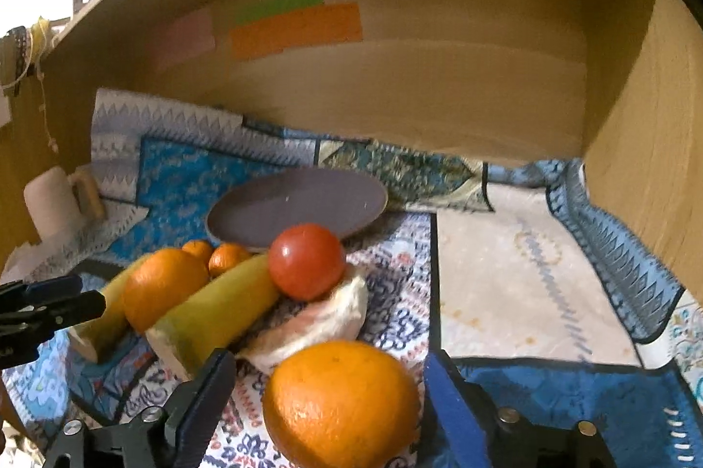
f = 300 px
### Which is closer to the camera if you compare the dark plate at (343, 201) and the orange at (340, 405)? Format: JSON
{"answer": "orange"}

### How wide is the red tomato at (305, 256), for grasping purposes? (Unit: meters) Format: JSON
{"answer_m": 0.048}

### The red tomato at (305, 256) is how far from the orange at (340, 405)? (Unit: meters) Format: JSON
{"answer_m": 0.101}

